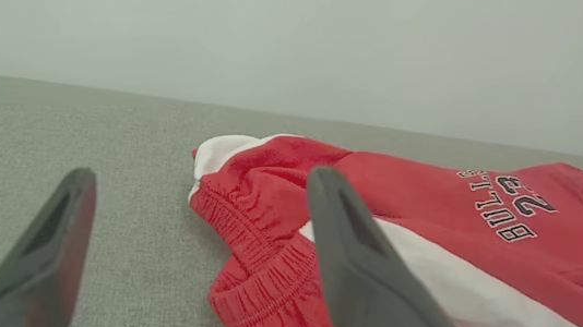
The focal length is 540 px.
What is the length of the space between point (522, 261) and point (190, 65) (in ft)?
1.59

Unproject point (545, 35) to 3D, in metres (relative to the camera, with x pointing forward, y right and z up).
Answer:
(0.714, 0.309, 0.158)

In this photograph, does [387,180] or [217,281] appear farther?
[387,180]

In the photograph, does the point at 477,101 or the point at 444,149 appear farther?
the point at 477,101

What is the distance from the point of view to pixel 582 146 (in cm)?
79.4

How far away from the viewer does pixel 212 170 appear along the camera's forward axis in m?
0.30

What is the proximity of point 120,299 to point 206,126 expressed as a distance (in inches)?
8.54

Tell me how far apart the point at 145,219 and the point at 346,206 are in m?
0.23

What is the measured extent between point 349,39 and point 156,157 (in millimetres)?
380

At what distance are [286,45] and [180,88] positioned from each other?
143 millimetres

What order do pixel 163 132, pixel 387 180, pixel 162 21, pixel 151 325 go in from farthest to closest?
pixel 162 21 → pixel 163 132 → pixel 387 180 → pixel 151 325

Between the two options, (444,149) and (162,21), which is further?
(162,21)

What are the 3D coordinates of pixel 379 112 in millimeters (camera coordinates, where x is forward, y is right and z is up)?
(730, 113, 66)

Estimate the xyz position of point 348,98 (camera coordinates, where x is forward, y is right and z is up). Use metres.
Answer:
(0.715, 0.073, 0.084)

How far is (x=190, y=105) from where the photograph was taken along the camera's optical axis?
0.48 meters

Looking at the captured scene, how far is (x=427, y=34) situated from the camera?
0.69 m

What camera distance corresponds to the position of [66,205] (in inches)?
3.69

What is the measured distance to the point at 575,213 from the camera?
1.285 feet

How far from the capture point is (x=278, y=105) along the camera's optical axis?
0.70m

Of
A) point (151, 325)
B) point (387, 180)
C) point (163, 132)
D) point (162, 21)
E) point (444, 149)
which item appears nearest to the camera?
point (151, 325)

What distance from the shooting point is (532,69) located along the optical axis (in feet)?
2.40

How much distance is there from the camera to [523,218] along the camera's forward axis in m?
0.38

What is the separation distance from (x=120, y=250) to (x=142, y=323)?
0.05 m
